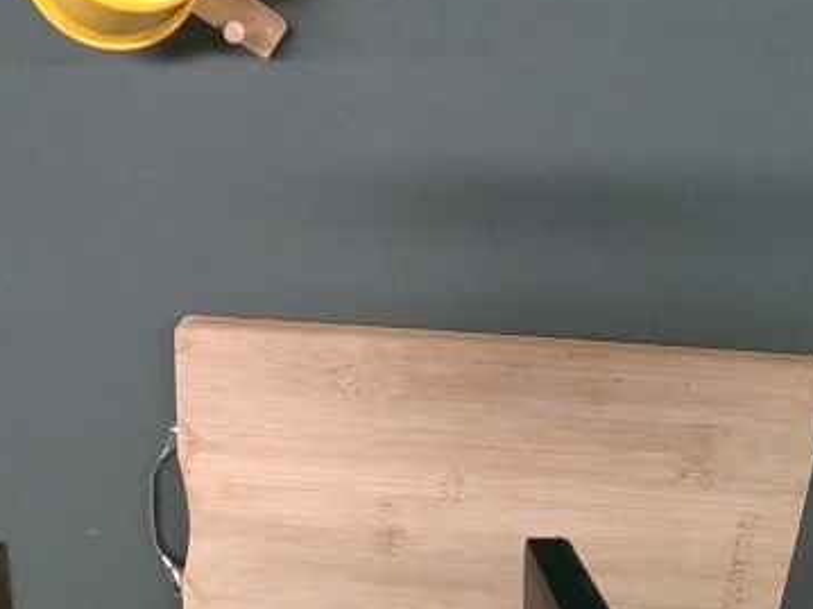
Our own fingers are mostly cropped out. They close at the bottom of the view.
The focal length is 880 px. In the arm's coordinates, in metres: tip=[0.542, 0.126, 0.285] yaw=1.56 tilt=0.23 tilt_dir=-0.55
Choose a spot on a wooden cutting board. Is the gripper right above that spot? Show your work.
Wooden cutting board: pixel (372, 469)
Where the gripper would land: (372, 227)
Gap right in the image ≈ -0.001 m
Gap up in the image ≈ -0.131 m
Image right, in the arm's axes = (cos(yaw), sin(yaw)) = (cos(1.56), sin(1.56)) = (0.011, 1.000)
Image up, in the arm's axes = (-sin(yaw), cos(yaw)) = (-1.000, 0.011)
Move = gap right · image right + gap up · image up = -0.001 · (0.011, 1.000) + (-0.131) · (-1.000, 0.011) = (0.131, -0.002) m
Target = tip + move = (0.542, 0.126) + (0.131, -0.002) = (0.673, 0.124) m
Distance to move = √(0.131² + (-0.002)²) = 0.131 m
Lined up (within 0.02 m)? 0.131 ≥ 0.02, so no
